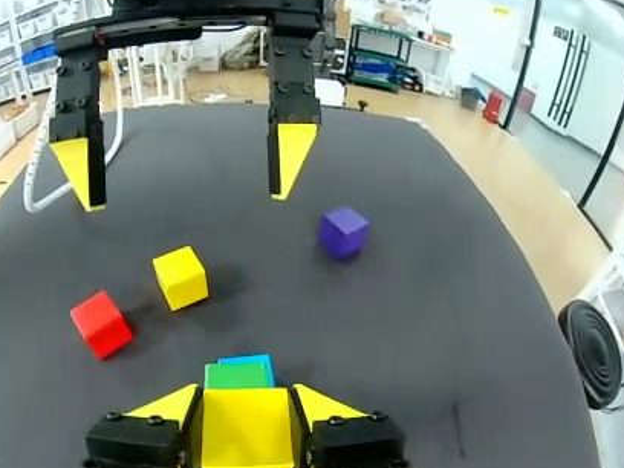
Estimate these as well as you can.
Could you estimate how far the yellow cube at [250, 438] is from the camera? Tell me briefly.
Depth: 83 millimeters.
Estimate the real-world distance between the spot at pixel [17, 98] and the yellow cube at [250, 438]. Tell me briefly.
Roughly 4534 millimeters in a straight line.
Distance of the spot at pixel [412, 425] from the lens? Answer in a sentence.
That's 181 millimeters.
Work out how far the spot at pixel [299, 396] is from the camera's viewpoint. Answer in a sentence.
That's 93 millimeters.
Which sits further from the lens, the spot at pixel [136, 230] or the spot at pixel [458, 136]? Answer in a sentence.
It would be the spot at pixel [458, 136].
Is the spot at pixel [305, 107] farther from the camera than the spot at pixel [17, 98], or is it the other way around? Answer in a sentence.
That's the spot at pixel [17, 98].
